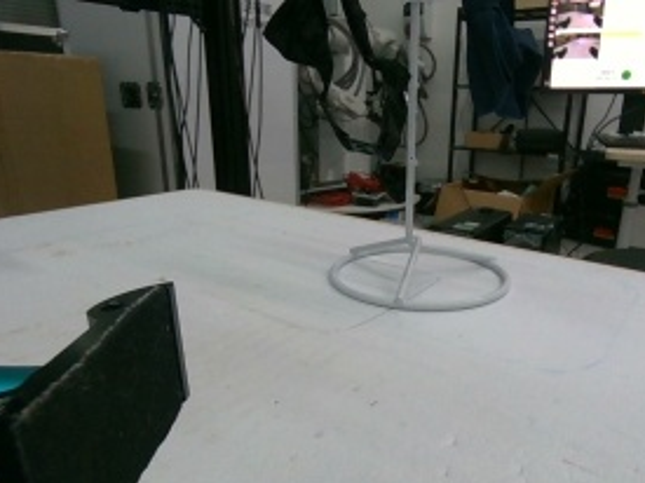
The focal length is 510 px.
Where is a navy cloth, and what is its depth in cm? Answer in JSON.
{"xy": [503, 50], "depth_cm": 26.3}
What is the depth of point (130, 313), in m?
0.077
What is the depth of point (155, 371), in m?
0.085
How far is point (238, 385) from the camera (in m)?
0.247
